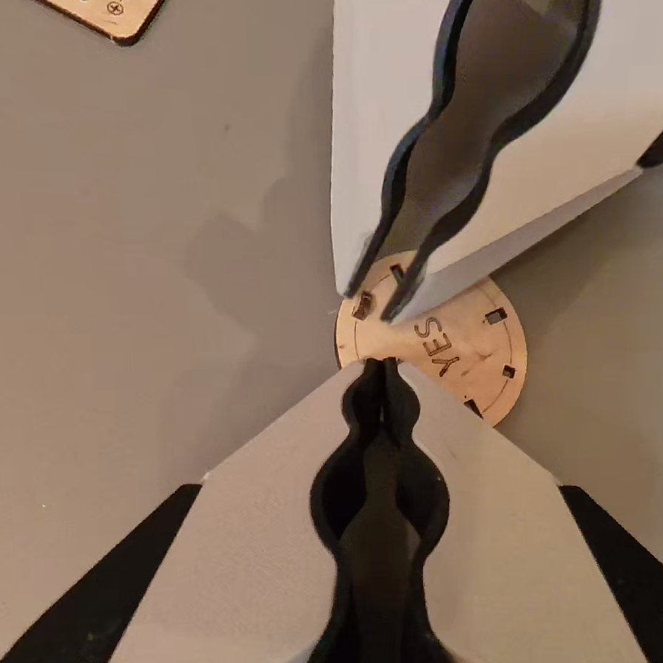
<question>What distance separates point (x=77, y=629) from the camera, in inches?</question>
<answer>2.8 inches.</answer>
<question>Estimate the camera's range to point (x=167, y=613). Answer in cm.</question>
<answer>7.3 centimeters from the camera.</answer>
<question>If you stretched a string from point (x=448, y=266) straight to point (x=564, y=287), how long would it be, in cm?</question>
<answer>I get 6.2 centimeters.</answer>
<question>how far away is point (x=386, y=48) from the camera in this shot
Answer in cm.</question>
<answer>Point (x=386, y=48) sits about 11.6 centimeters away.</answer>
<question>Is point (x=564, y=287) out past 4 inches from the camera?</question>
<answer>yes</answer>
